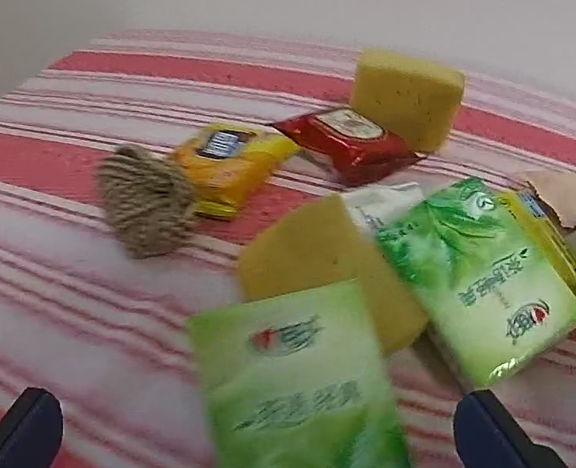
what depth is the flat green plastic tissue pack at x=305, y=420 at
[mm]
117 mm.
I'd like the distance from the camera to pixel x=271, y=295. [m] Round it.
0.17 m.
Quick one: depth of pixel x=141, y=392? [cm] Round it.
16 cm.
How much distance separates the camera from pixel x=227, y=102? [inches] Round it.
14 in.
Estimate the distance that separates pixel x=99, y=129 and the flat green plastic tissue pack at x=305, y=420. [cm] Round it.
27 cm.
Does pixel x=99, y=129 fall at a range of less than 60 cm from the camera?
Yep.
